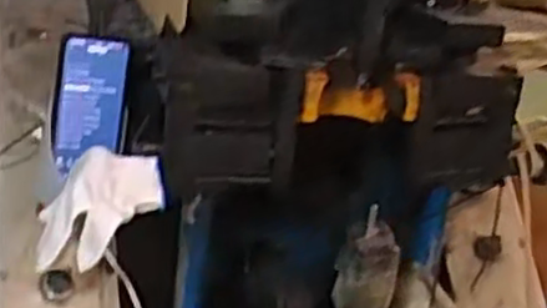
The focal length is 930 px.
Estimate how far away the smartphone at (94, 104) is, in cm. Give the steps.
Edge pixels: (76, 33), (66, 175)
Actual size across the line of sight ≈ 14.8 cm
Size in pixels = √((76 - 66)² + (175 - 33)²) = 142 px
Depth = focal length × actual size / size in pixels = 930 × 14.8 / 142 = 96.9 cm
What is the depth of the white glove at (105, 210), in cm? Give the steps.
Edge pixels: (36, 266), (158, 160)
Actual size across the line of sight ≈ 14.6 cm
Size in pixels = √((158 - 36)² + (266 - 160)²) = 162 px
Depth = focal length × actual size / size in pixels = 930 × 14.6 / 162 = 83.8 cm
